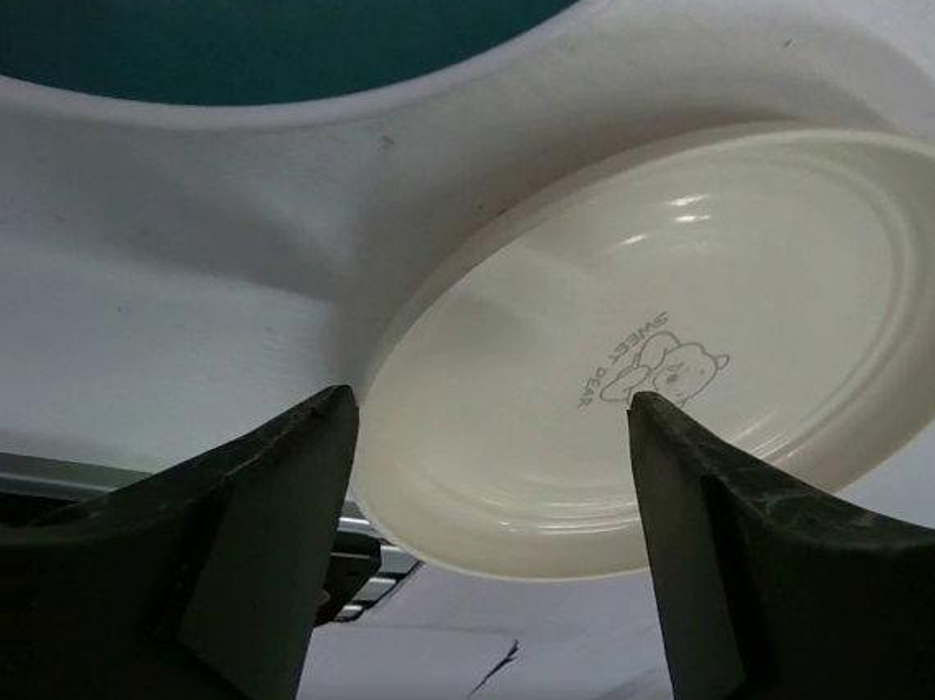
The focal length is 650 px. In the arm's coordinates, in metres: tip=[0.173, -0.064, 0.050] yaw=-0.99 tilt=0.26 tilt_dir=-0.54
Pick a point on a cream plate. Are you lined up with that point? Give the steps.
Cream plate: pixel (799, 282)
Going straight down, the gripper lands at: (462, 299)
Error right in the image ≈ 0.105 m
Error up in the image ≈ -0.011 m (measured in the arm's xy plane; from this camera angle, the point appears above the landing spot)
Image right, in the arm's axes = (cos(yaw), sin(yaw)) = (cos(-0.99), sin(-0.99)) = (0.549, -0.836)
Image up, in the arm's axes = (-sin(yaw), cos(yaw)) = (0.836, 0.549)
Move = error right × image right + error up × image up = 0.105 × (0.549, -0.836) + (-0.011) × (0.836, 0.549) = (0.048, -0.094) m
Target = tip + move = (0.173, -0.064) + (0.048, -0.094) = (0.221, -0.158) m
Distance to move = √(0.048² + (-0.094)²) = 0.106 m
Lined up (within 0.02 m)? 0.106 ≥ 0.02, so no
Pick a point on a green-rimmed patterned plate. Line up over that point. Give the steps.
Green-rimmed patterned plate: pixel (155, 28)
Going straight down, the gripper lands at: (462, 299)
Error right in the image ≈ -0.047 m
Error up in the image ≈ 0.081 m
Image right, in the arm's axes = (cos(yaw), sin(yaw)) = (cos(-0.99), sin(-0.99)) = (0.549, -0.836)
Image up, in the arm's axes = (-sin(yaw), cos(yaw)) = (0.836, 0.549)
Move = error right × image right + error up × image up = -0.047 × (0.549, -0.836) + 0.081 × (0.836, 0.549) = (0.042, 0.084) m
Target = tip + move = (0.173, -0.064) + (0.042, 0.084) = (0.215, 0.020) m
Distance to move = √(0.042² + 0.084²) = 0.094 m
Lined up already (within 0.02 m)? 0.094 ≥ 0.02, so no
